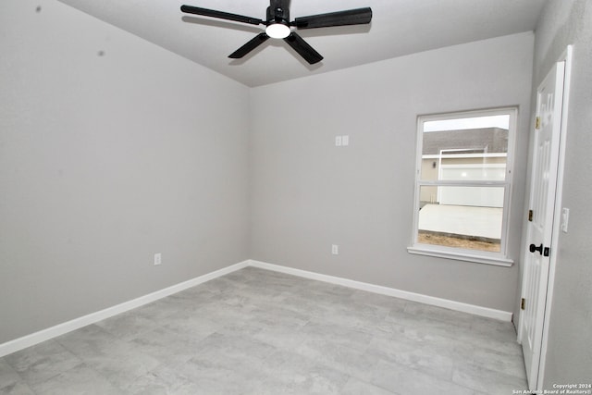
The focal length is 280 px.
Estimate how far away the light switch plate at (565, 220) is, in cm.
142.4
